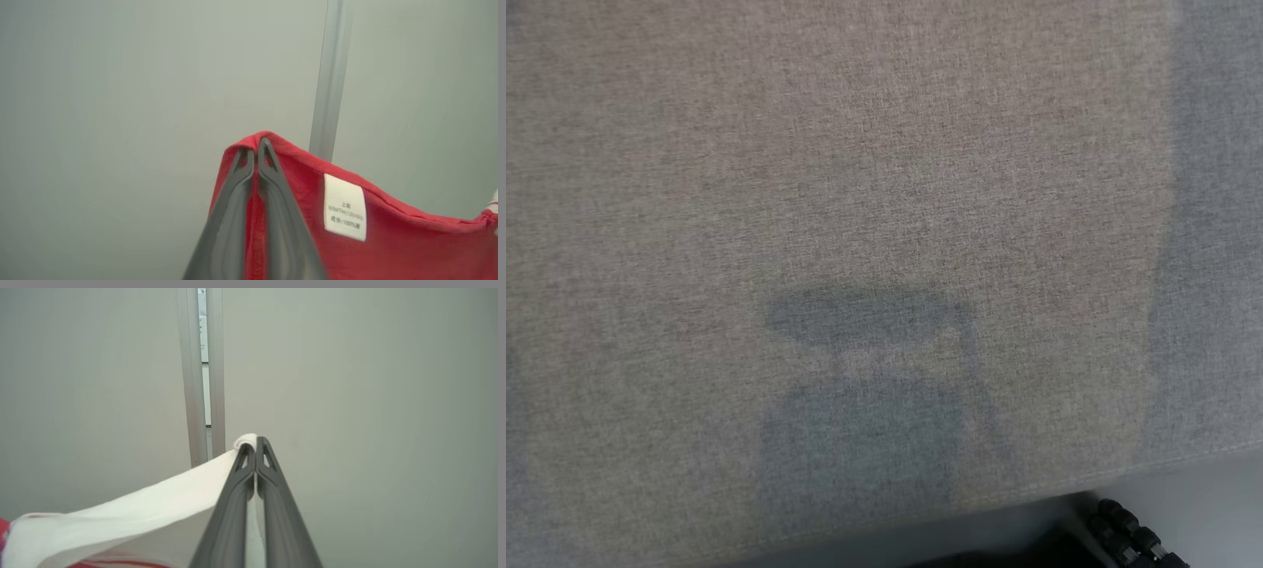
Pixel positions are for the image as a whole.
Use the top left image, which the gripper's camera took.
The pale wall at pixel <117, 97> is at a depth of 0.355m.
When point <94, 166> and point <348, 77> are compared by distance to the camera, the closer is point <94, 166>.
Point <454, 28> has a depth from the camera of 0.582m.
Measured from the camera, the closer of point <359, 81> and point <207, 85> is point <207, 85>.
Judging by eye, point <224, 40> is 0.397m from the camera.
Going straight from point <454, 28> to the pale wall at pixel <117, 97> covers 0.996m.
